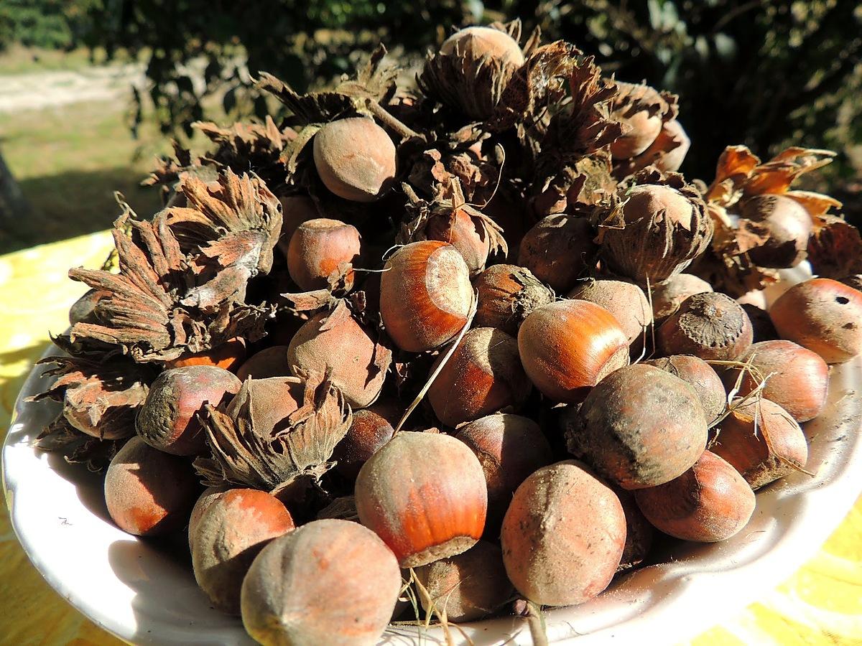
To grasp the brown nut shell at 562,535, the gripper must open about 0.020 meters.
The z-distance from the camera to the brown nut shell at 562,535 is 0.122 meters.
The thin dry stem at 440,363 is approximately 0.001 meters in width.
At full length, the thin dry stem at 440,363 measures close to 0.027 meters.
Edge to edge, the dried husk at 186,273 spans 0.030 meters.
The z-distance from the camera to the thin dry stem at 440,363 is 0.142 meters.
The camera sees the dried husk at 186,273 at a depth of 0.151 meters.
